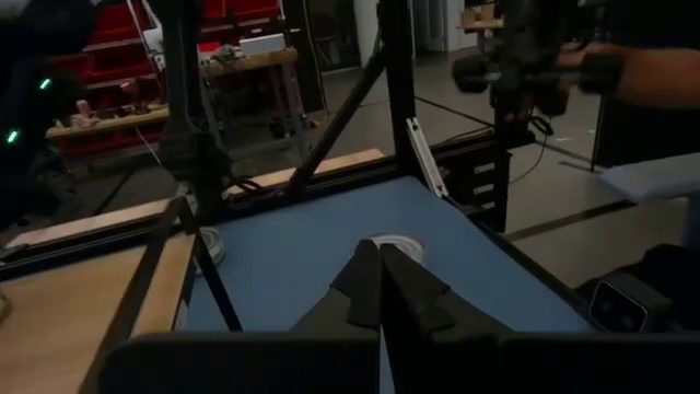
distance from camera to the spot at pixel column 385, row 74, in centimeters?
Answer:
60.9 centimeters.
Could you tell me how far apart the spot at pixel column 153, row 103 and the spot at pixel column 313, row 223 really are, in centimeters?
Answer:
259.1 centimeters.
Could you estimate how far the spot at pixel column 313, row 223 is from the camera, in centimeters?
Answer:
56.5 centimeters.
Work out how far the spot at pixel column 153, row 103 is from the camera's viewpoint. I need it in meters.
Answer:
2.605 meters.
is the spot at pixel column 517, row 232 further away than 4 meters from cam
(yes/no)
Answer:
No.
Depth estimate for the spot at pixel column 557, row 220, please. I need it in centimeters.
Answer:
187.4 centimeters.
